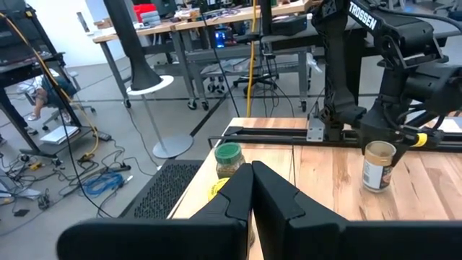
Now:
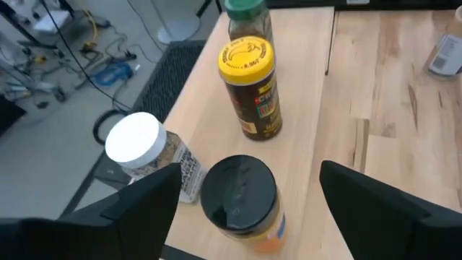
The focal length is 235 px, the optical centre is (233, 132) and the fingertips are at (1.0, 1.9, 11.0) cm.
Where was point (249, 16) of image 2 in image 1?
[230, 161]
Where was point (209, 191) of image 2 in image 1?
out of view
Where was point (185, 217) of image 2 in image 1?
out of view
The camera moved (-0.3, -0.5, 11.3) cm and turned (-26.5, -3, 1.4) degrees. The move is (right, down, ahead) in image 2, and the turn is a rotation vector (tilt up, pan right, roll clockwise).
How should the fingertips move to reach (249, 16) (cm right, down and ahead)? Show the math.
Same point in image 1: (230, 161)
Lens distortion: small
Corrected for the turn = (230, 161) rotated by (26.5, 3, -1.4) degrees = (242, 49)
Parallax in y = 49 - 16 = 33 px
Pixels from centre = 49 - 132 = -83 px
Depth = (focal length * move down - pixels from centre * move ahead) / parallax = (235 * (-0.5) - (-83) * 11.3) / 33 = (-117.5 - (-937.9)) / 33 = 820.4 / 33 = 24.9 cm
Right of the camera ≈ 1.7 cm
Down from the camera ≈ -12.4 cm
Offset = (right, down, depth) - fingertips = (1.7, -12.4, 24.9) - (1.0, 1.9, 11.0) = (0.7, -14.3, 13.9) cm
Between the fingers? no
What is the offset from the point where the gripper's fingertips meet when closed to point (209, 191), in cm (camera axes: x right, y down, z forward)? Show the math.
Same point in image 1: out of view, so can't triangulate
Depth by eye ≈ 13.7 cm
Right of the camera = (x - centre x) * depth / focal length = (209 - 233) * 13.7 / 235 = -1.4 cm
Down from the camera = (y - centre y) * depth / focal length = (191 - 132) * 13.7 / 235 = 3.4 cm
Offset = (right, down, depth) - fingertips = (-1.4, 3.4, 13.7) - (1.0, 1.9, 11.0) = (-2.4, 1.5, 2.7) cm
Between the fingers? no
